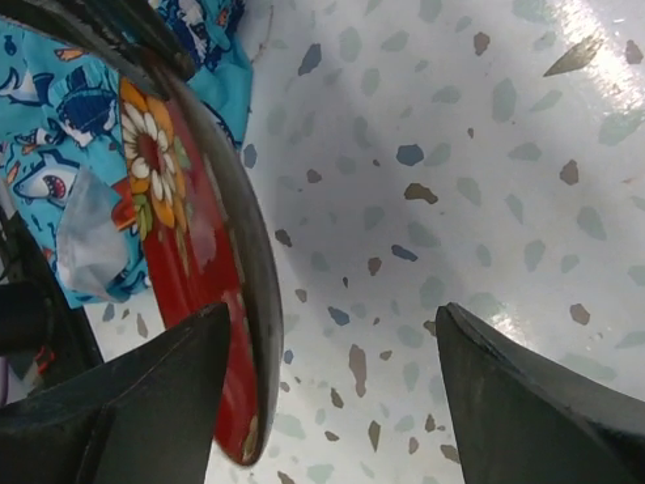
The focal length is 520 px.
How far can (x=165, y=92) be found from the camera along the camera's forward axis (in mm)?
165

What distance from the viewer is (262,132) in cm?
33.6

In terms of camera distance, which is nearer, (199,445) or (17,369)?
(199,445)

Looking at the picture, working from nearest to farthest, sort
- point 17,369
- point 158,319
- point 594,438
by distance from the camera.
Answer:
point 594,438 → point 158,319 → point 17,369

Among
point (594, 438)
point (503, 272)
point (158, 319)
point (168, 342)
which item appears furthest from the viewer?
point (158, 319)

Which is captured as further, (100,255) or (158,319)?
(158,319)

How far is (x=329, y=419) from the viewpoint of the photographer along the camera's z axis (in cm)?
32.0

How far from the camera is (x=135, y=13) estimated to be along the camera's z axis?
15.8 centimetres

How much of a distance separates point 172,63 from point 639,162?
196 millimetres

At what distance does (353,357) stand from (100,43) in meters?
0.215

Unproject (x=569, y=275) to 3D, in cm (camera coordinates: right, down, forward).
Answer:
(11.6, 1.6, 23.8)

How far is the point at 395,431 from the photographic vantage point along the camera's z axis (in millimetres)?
294

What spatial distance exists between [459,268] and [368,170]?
76 mm

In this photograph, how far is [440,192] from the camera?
272 millimetres

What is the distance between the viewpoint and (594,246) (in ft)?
0.760

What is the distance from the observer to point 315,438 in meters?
0.326

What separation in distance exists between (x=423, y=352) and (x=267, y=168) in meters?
0.152

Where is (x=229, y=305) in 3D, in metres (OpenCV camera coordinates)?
(-0.027, 0.019, 0.152)

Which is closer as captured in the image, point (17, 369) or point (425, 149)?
point (425, 149)

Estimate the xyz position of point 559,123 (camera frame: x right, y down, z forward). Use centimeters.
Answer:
(11.1, -5.5, 23.7)

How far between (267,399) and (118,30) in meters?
0.120

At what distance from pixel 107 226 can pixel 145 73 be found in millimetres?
198

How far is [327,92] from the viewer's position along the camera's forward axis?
0.307 metres
